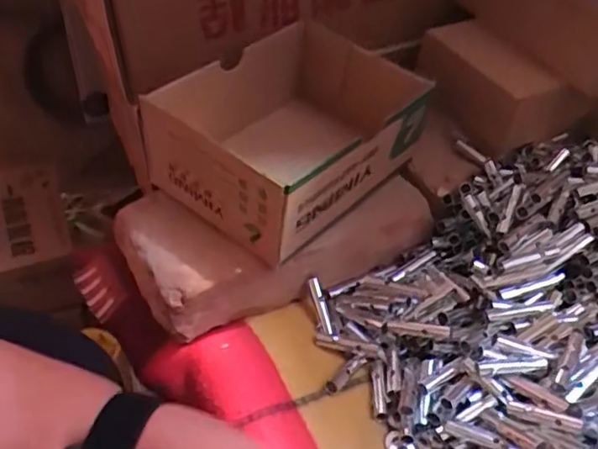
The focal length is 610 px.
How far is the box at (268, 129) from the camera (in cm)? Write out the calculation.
Opposite edges: (184, 205), (373, 54)
Physical size ~ 18.5 cm
Size in the image = sqrt((373 - 184)**2 + (205 - 54)**2) = 242 px
Depth = focal length * physical size / size in the image = 610 * 18.5 / 242 = 46.6 cm
